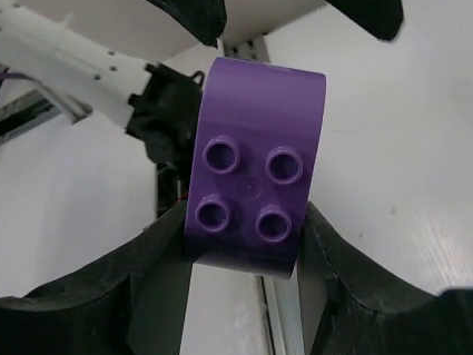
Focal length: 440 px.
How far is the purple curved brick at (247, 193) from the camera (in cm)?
12.3
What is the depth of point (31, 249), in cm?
63.9
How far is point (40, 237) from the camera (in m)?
0.648
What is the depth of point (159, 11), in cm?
72.0
